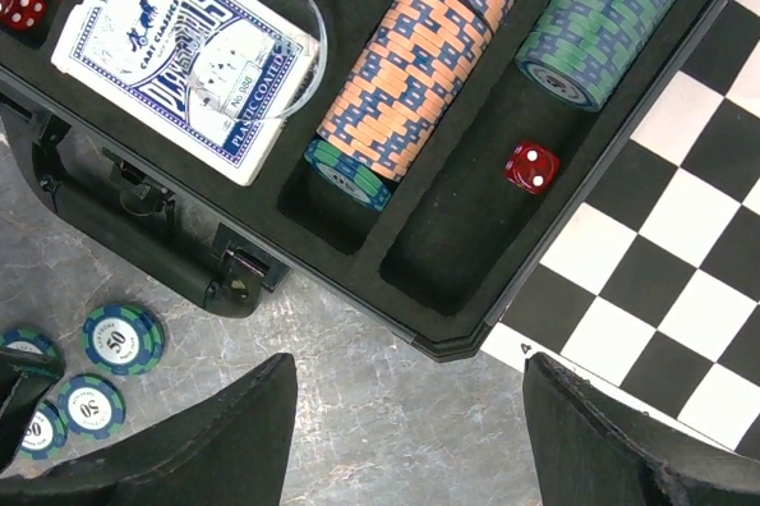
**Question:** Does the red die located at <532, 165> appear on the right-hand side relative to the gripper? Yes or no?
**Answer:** Yes.

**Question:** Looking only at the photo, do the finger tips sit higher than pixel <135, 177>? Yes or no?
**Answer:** No.

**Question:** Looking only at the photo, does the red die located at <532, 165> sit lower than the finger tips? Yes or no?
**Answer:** No.

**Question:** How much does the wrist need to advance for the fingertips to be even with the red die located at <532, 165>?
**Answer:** About 0.109 metres.

